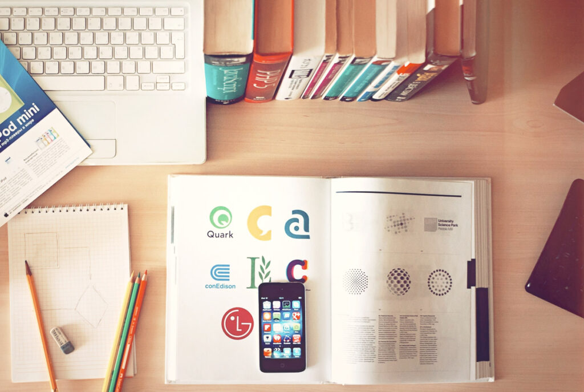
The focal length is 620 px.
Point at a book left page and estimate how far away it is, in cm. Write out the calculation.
Position in the image: (234, 270)
Edge pixels: (222, 382), (262, 177)
Size in the image = √((262 - 222)² + (382 - 177)²) = 209 px
Actual size ≈ 26.6 cm
Depth = focal length × actual size / size in the image = 620 × 26.6 / 209 = 78.9 cm
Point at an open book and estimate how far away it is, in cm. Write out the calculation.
Position in the image: (345, 269)
Edge pixels: (167, 271), (490, 283)
Size in the image = √((490 - 167)² + (283 - 271)²) = 323 px
Actual size ≈ 41.0 cm
Depth = focal length × actual size / size in the image = 620 × 41.0 / 323 = 78.7 cm
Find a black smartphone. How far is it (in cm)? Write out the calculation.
Position in the image: (282, 327)
Edge pixels: (281, 283), (283, 371)
Size in the image = √((283 - 281)² + (371 - 283)²) = 88 px
Actual size ≈ 11.2 cm
Depth = focal length × actual size / size in the image = 620 × 11.2 / 88 = 78.9 cm
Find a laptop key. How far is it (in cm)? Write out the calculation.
Position in the image: (71, 83)
Edge pixels: (36, 81), (104, 83)
Size in the image = √((104 - 36)² + (83 - 81)²) = 68 px
Actual size ≈ 8.5 cm
Depth = focal length × actual size / size in the image = 620 × 8.5 / 68 = 77.5 cm
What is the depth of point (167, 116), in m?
0.78
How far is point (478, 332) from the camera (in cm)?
80.7
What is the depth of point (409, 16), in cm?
68.0
